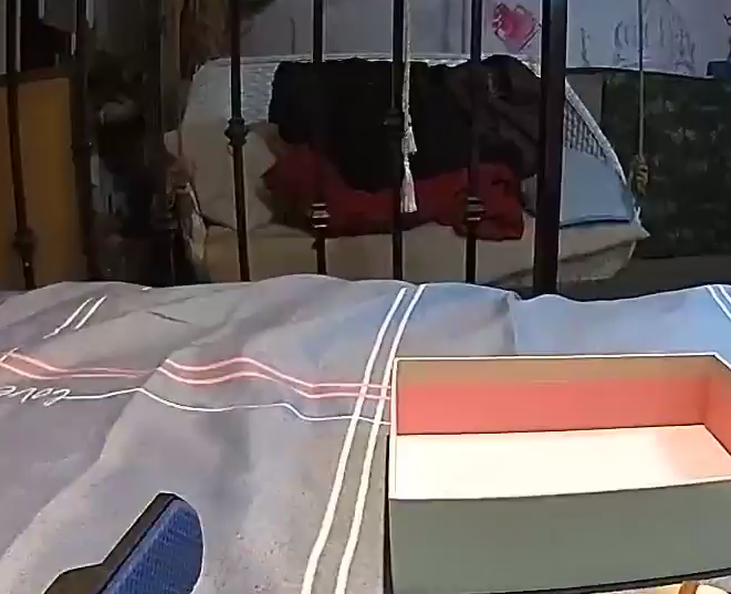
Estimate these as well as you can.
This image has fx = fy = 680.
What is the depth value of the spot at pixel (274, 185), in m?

1.591 m

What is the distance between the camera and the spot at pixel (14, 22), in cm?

82.0 cm

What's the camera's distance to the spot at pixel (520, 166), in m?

1.665 m

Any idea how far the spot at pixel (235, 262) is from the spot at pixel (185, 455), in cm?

112.1 cm

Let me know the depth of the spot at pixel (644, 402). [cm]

38.6 cm

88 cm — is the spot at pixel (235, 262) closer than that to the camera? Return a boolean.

false

